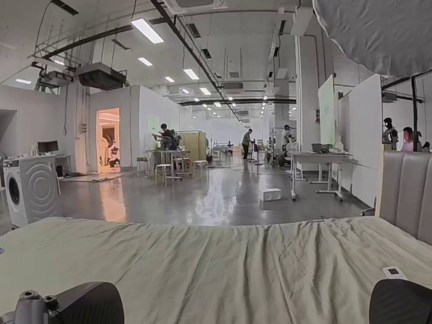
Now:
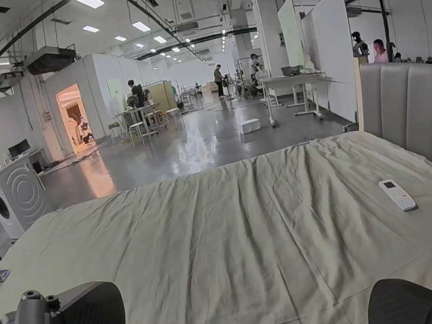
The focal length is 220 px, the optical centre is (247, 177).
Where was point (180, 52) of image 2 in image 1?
[220, 108]
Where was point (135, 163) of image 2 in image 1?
[152, 201]
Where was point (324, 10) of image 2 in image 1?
[361, 94]
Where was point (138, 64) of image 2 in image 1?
[179, 109]
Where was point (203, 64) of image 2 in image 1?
[240, 125]
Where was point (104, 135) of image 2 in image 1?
[130, 166]
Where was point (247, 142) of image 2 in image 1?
[265, 209]
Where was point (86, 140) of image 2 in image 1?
[112, 164]
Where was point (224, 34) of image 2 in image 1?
[265, 100]
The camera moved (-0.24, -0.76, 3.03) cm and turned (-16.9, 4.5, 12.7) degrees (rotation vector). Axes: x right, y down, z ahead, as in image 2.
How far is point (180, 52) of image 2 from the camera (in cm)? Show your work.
Same point in image 1: (220, 108)
Lens distortion: too large to triangulate
Estimated depth ~ 635.8 cm
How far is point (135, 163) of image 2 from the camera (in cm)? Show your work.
Same point in image 1: (152, 201)
Lens distortion: too large to triangulate
Estimated depth ~ 339.5 cm
